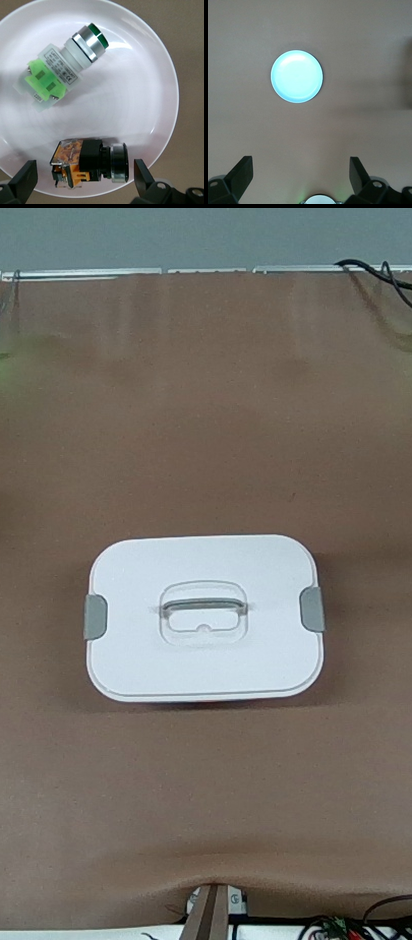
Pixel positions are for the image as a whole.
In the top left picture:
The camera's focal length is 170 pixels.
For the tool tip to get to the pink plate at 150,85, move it 6.3 cm right, 7.7 cm up and 0.0 cm forward.
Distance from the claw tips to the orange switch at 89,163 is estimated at 2.5 cm.
